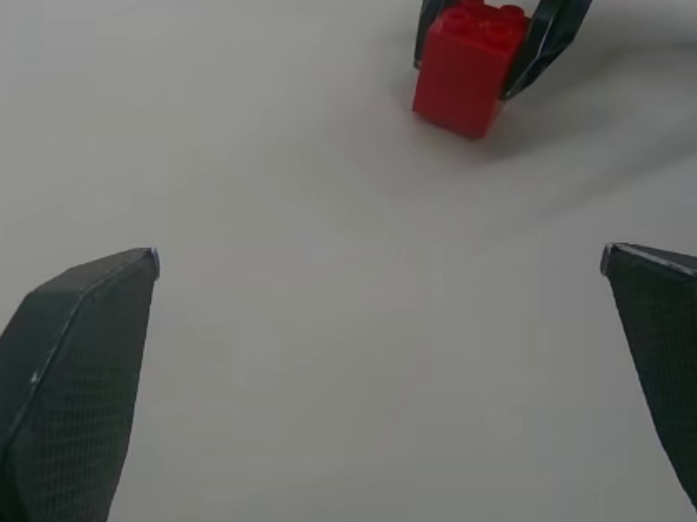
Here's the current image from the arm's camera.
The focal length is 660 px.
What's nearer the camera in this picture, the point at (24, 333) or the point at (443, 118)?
the point at (24, 333)
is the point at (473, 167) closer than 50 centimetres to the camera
yes
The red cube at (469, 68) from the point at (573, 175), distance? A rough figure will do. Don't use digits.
six centimetres
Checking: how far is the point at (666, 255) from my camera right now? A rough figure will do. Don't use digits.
nine centimetres
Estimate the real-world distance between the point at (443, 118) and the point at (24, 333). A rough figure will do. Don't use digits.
twenty-one centimetres
